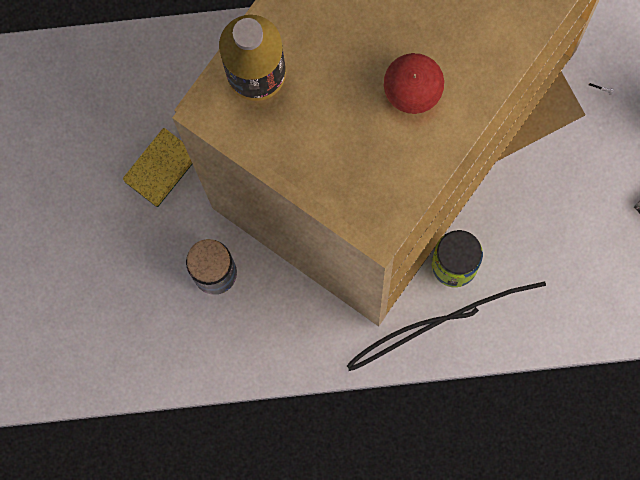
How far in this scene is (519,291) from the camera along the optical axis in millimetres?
2741

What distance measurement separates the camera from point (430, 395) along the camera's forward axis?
133.24 inches

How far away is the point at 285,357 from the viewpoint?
2738 millimetres

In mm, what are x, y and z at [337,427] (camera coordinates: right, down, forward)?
(30, 318, 3379)

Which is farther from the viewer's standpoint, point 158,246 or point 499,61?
point 158,246

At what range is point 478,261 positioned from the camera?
2.62 meters

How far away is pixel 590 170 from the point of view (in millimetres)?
2768

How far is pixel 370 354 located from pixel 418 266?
13.8cm

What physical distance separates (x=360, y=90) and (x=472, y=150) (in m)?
0.24

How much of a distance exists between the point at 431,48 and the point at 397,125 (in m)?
0.09

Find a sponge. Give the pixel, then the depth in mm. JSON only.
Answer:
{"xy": [159, 168], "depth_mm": 2752}

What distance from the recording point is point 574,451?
336.6 centimetres

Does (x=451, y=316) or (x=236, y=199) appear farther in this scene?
(x=451, y=316)

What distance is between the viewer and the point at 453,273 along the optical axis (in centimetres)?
262.2

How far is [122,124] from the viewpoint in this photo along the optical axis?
2.79 meters

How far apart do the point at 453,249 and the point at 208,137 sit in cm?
56.8

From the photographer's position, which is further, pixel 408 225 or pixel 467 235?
pixel 467 235

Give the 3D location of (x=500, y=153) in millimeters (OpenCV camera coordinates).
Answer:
(250, -120, 2755)
